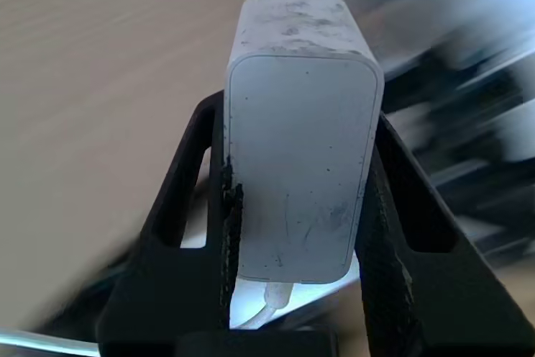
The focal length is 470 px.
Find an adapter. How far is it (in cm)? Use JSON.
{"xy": [300, 152], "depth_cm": 9.2}
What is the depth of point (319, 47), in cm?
8.6
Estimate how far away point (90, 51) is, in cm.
44.5
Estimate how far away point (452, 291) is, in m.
0.070
